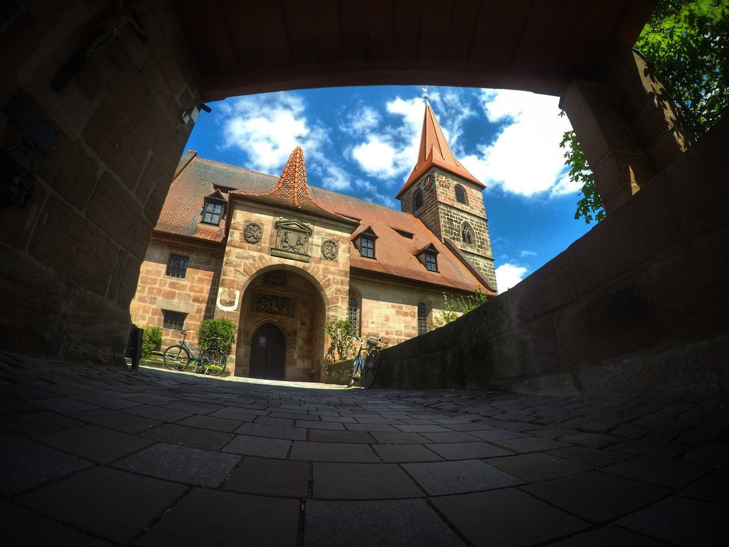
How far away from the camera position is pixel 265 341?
50.7 ft

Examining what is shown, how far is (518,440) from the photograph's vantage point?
196 cm

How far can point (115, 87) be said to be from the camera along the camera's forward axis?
9.59ft

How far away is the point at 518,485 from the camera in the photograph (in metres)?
1.25

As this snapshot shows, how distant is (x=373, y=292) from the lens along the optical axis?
16.2 metres

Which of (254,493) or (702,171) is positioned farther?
(702,171)

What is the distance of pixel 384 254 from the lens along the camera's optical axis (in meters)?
18.0

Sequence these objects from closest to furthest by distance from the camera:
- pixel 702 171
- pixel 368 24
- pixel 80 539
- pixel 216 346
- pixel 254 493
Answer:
pixel 80 539, pixel 254 493, pixel 702 171, pixel 368 24, pixel 216 346

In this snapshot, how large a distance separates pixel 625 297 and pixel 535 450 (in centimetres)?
145

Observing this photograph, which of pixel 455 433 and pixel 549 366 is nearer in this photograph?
pixel 455 433

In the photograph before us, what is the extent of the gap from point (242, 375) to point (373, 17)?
13.1 meters

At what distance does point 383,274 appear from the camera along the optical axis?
1614 cm

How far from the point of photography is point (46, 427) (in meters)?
1.34

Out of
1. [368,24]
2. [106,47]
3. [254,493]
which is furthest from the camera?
[368,24]

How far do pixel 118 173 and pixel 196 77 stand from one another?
1472 mm

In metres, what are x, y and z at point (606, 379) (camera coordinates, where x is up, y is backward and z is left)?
(-0.79, -2.58, -1.80)

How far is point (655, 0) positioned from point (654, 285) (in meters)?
2.83

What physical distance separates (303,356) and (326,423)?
13.2m

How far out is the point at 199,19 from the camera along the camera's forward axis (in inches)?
132

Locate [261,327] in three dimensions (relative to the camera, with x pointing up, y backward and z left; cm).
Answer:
(-244, -1555, 465)

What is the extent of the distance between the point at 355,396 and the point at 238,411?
9.74 ft

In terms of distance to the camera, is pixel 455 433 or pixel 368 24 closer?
pixel 455 433

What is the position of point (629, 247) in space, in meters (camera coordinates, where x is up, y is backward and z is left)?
(0.19, -2.46, -1.88)
